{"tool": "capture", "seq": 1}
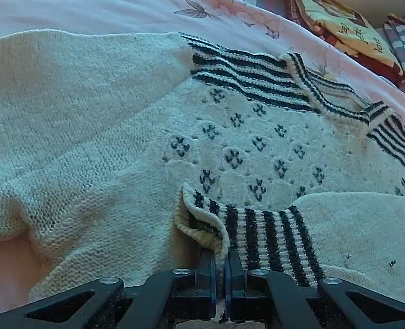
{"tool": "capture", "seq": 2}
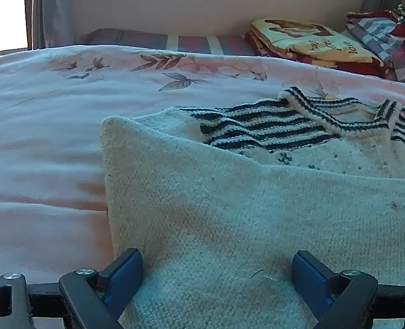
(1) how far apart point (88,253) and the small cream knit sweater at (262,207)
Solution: 95 mm
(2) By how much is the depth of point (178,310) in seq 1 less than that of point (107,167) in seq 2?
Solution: 88 mm
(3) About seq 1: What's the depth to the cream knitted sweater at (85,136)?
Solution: 177 mm
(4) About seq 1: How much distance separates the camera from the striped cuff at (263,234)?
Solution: 174 mm
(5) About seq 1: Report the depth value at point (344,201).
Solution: 212 mm
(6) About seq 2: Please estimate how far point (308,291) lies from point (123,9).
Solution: 1814 mm
